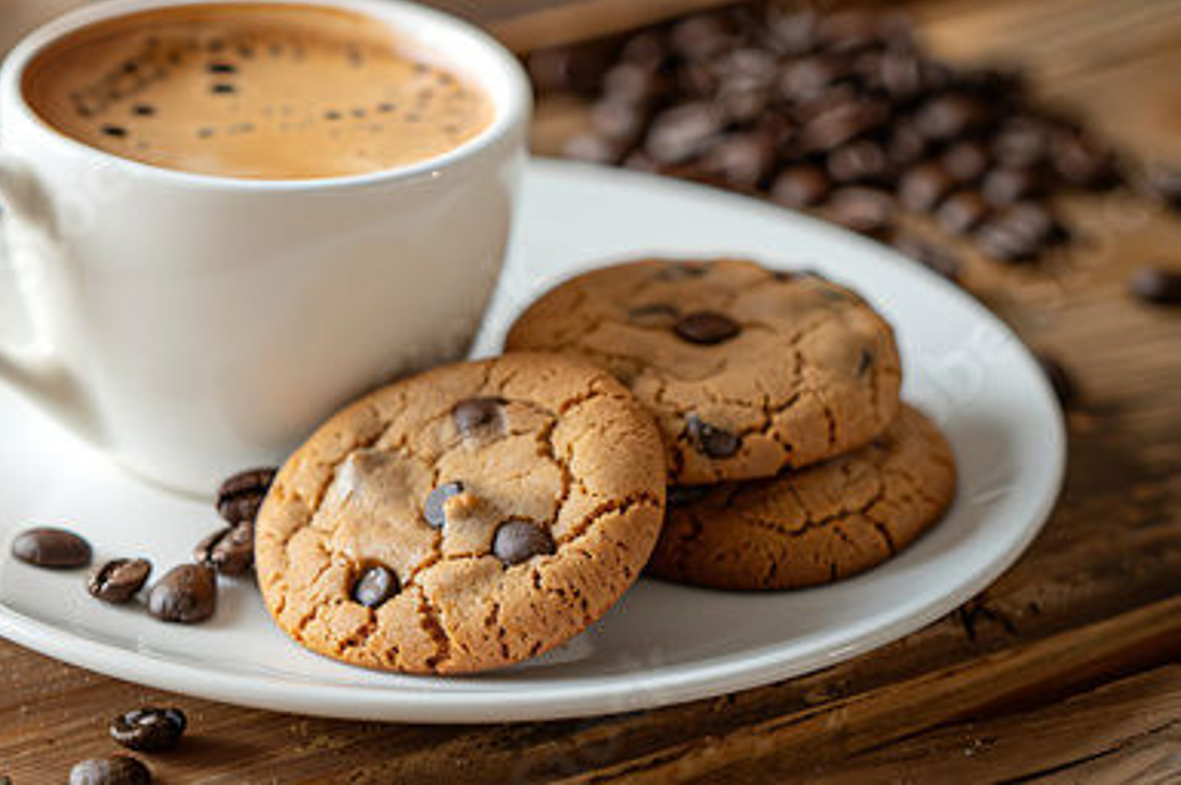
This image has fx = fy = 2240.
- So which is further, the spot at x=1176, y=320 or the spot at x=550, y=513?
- The spot at x=1176, y=320.
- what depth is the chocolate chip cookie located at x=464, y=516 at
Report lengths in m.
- 0.310 m.
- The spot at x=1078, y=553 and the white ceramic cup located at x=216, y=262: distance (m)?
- 0.145 m.
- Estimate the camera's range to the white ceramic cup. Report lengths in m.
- 0.330 m.
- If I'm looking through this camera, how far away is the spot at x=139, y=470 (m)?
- 0.361 m.
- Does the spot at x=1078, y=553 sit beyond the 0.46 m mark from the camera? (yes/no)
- No.
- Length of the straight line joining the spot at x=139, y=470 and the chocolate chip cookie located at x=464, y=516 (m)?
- 0.072 m.
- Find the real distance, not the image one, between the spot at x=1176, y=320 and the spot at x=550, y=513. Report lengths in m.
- 0.169 m.
